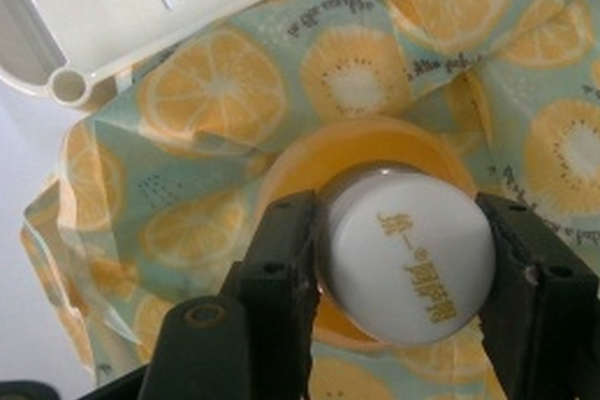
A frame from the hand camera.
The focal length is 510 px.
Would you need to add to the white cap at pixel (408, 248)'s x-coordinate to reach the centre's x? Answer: no
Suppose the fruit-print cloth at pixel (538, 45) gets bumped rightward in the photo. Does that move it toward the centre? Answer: no
